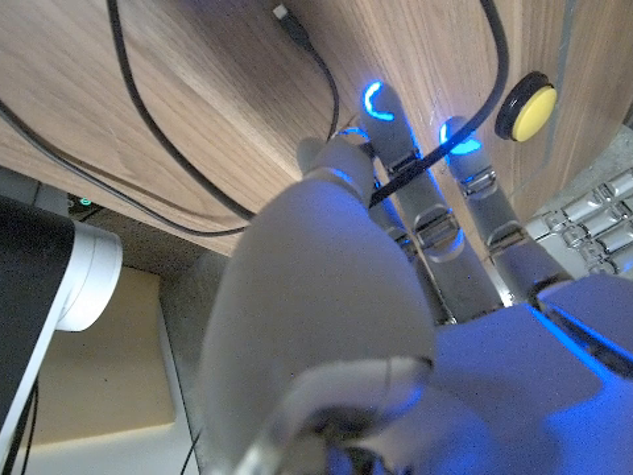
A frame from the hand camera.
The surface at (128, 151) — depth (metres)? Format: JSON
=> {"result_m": 0.229}
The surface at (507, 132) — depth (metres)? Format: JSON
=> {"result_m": 0.392}
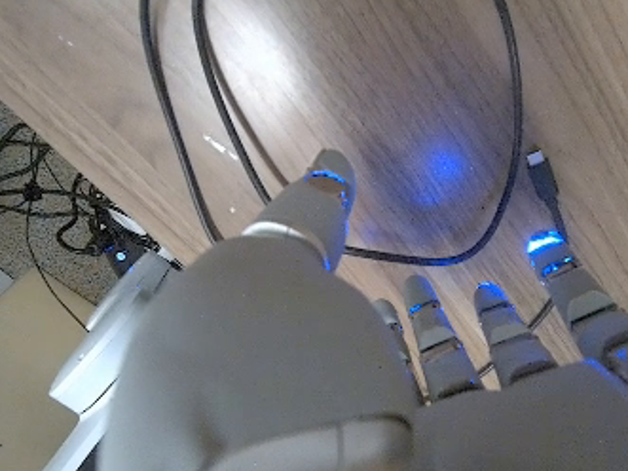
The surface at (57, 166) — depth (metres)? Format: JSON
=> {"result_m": 1.100}
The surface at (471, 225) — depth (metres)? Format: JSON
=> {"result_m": 0.243}
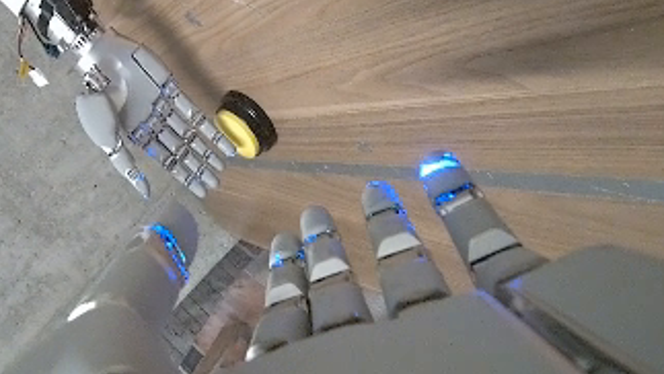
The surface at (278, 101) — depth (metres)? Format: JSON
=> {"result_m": 0.514}
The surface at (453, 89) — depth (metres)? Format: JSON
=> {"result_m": 0.365}
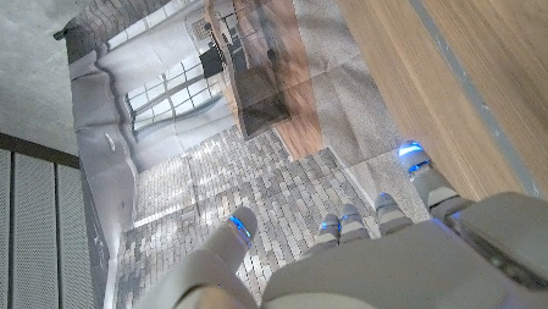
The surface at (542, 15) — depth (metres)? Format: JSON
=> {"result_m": 0.159}
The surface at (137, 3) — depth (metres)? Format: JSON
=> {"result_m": 0.896}
